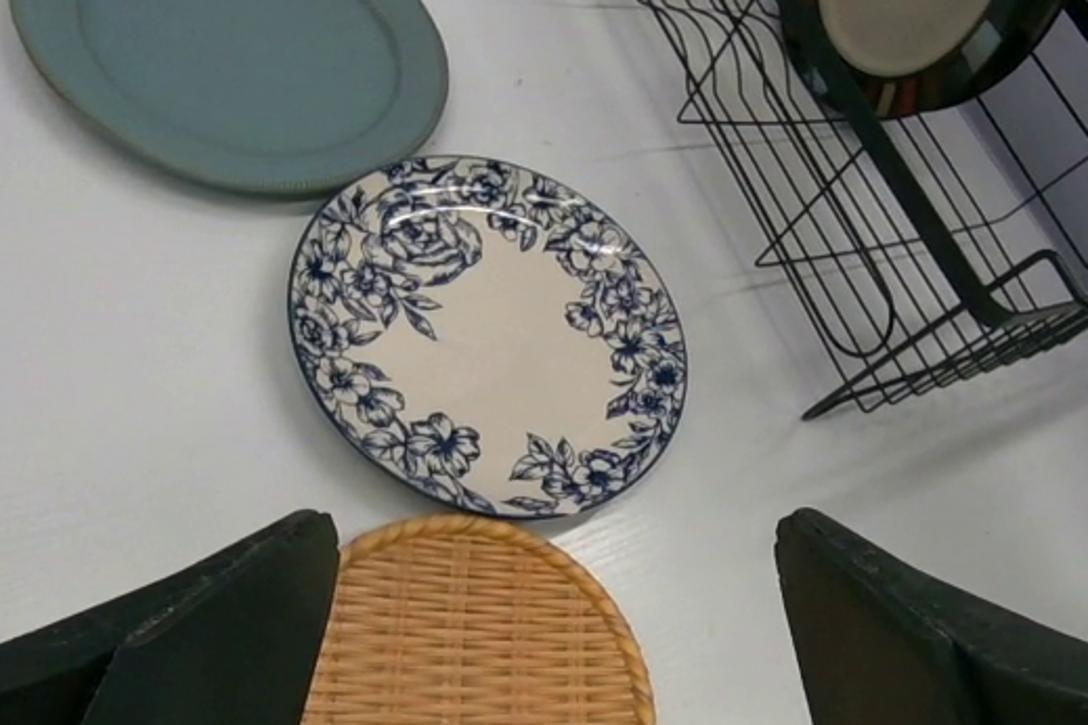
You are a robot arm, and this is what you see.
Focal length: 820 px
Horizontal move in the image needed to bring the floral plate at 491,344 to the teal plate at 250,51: left.
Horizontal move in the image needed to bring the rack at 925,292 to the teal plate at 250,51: left.
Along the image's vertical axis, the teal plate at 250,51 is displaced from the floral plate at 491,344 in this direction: up.
